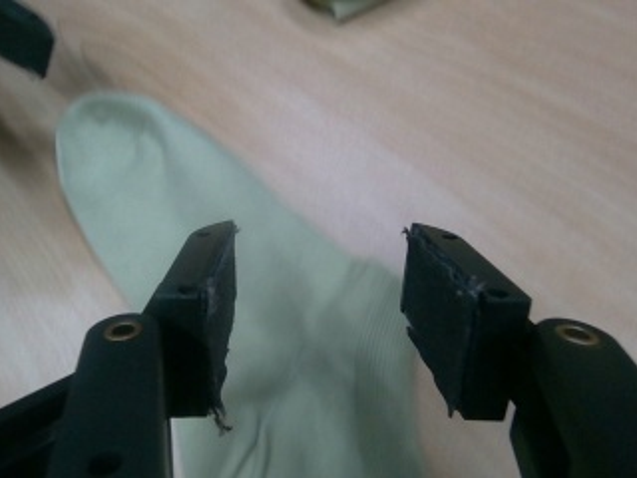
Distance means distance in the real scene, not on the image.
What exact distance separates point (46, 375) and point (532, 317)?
0.564ft

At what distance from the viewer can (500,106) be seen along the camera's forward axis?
0.653 ft

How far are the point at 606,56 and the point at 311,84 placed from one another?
5.36 inches

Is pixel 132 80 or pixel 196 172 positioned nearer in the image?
pixel 196 172

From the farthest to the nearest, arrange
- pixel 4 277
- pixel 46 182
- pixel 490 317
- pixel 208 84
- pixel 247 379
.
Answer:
1. pixel 208 84
2. pixel 46 182
3. pixel 4 277
4. pixel 247 379
5. pixel 490 317

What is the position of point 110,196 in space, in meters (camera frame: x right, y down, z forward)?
(-0.088, -0.018, 0.175)

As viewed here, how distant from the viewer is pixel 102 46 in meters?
0.22

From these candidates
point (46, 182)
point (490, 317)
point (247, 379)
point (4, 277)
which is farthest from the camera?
point (46, 182)

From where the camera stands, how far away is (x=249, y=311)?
150 mm

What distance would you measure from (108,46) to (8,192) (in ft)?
0.31

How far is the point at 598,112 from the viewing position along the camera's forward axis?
197mm

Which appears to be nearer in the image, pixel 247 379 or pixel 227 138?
pixel 247 379

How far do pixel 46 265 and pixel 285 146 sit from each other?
0.363 feet

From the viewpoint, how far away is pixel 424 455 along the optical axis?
0.448 feet

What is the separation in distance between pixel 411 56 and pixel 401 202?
3.28 inches

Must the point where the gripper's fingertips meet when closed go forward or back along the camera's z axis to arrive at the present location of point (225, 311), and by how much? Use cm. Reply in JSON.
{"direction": "back", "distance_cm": 2.5}

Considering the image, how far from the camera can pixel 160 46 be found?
221mm

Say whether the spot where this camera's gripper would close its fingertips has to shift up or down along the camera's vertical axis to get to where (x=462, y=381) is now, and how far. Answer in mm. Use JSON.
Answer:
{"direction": "down", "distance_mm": 18}

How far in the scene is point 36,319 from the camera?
0.506 feet

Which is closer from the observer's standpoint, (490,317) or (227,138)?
(490,317)

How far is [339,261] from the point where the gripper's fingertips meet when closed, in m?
0.05

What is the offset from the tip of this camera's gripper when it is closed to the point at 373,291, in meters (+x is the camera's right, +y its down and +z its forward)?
(0.021, 0.013, 0.046)

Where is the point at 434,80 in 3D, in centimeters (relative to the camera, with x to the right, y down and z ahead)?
(5.4, -7.4, 20.6)

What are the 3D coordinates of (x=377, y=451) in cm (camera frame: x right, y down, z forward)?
(1.7, 6.3, 13.1)

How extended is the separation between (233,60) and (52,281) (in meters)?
0.14

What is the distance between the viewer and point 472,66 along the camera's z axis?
0.21 metres

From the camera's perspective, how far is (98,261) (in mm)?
165
